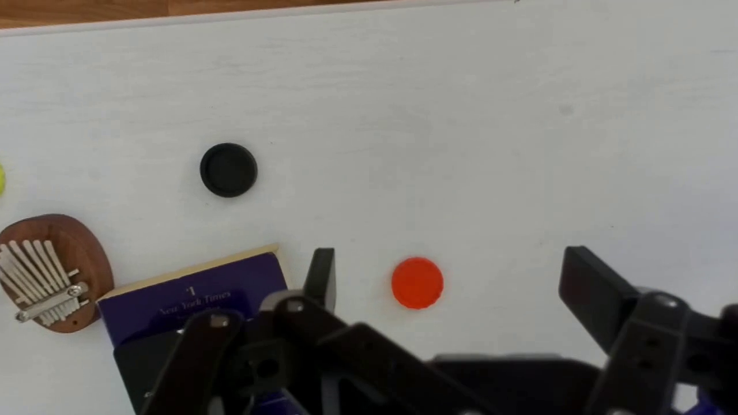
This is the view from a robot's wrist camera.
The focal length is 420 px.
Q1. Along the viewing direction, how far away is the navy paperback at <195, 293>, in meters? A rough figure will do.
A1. about 0.23 meters

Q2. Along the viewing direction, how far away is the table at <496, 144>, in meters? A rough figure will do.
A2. about 0.25 meters

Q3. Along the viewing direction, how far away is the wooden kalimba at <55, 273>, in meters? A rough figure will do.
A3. about 0.23 meters

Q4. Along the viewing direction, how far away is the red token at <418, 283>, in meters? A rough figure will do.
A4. about 0.26 meters

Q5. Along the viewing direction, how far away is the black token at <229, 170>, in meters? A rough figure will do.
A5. about 0.25 meters

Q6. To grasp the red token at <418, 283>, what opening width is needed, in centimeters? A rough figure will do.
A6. about 3 centimeters

